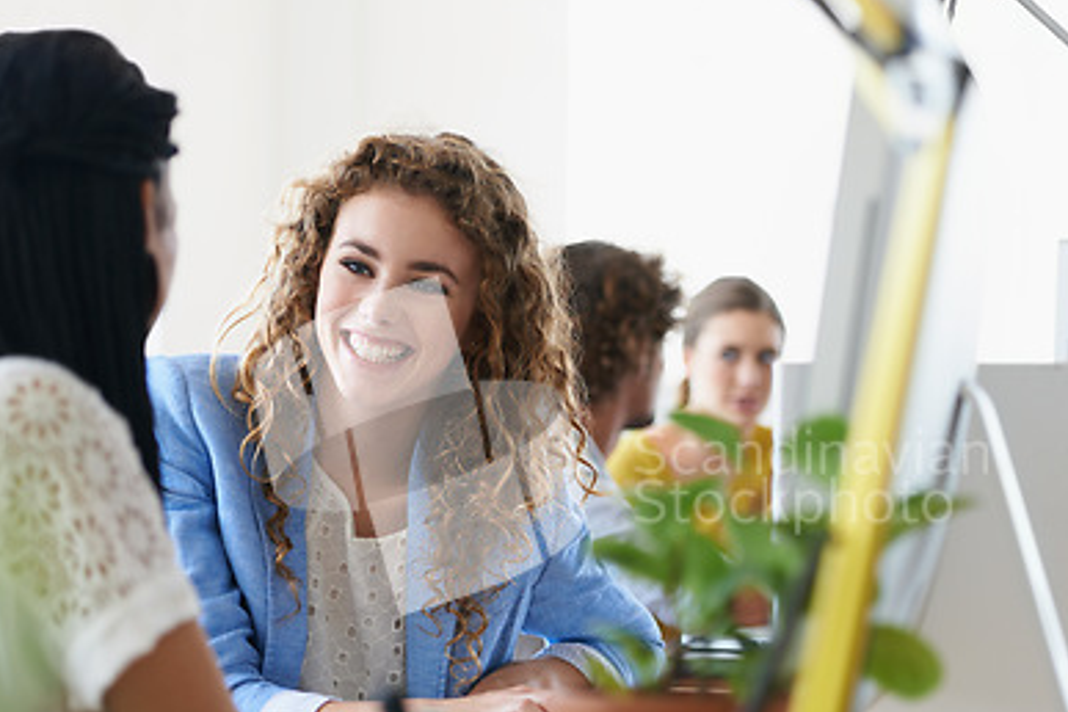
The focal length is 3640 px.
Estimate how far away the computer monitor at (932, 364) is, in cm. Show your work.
Opposite edges: (971, 78), (878, 619)
Actual size: about 31.4 cm
Size in pixels = sqrt((971 - 878)^2 + (619 - 78)^2) = 549 px
Distance from the camera = focal length * actual size / size in pixels = 3640 * 31.4 / 549 = 208.2 cm
